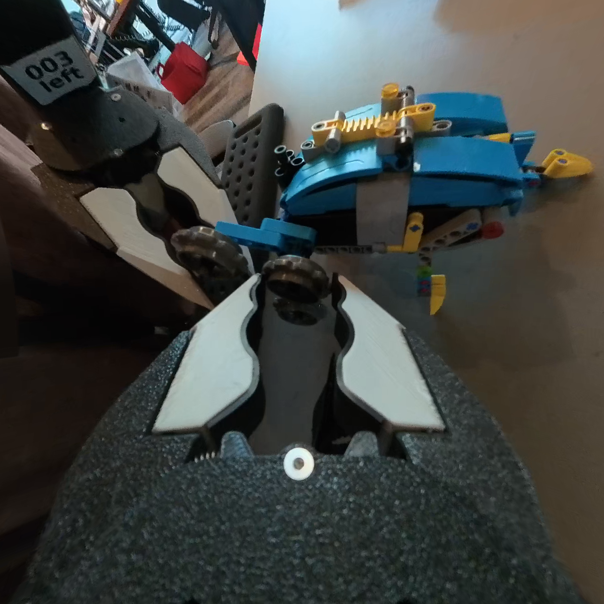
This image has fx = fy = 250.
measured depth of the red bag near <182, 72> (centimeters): 237.4
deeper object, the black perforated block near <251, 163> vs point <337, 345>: black perforated block near <251, 163>
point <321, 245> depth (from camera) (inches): 6.1
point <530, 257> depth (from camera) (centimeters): 15.4
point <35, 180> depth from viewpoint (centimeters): 19.8
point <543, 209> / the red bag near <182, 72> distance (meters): 3.303
